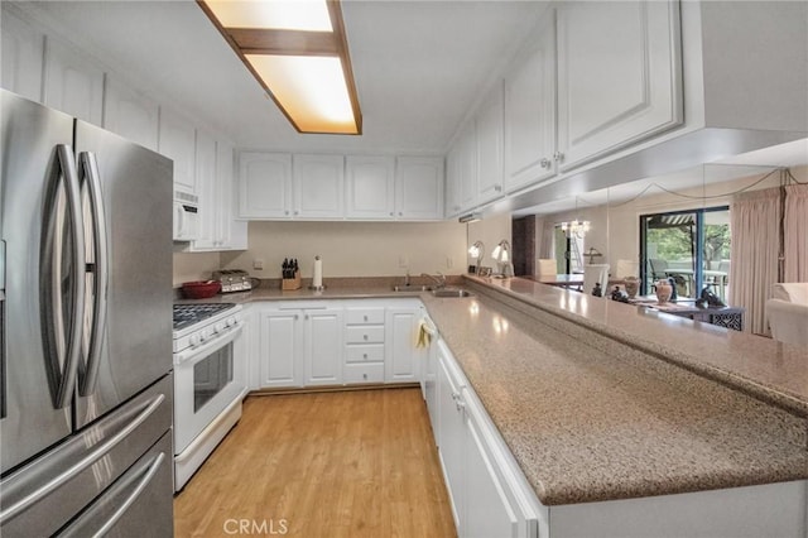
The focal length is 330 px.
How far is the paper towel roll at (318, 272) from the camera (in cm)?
342.2
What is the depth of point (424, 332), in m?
2.40
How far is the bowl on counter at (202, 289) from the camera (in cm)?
279.5
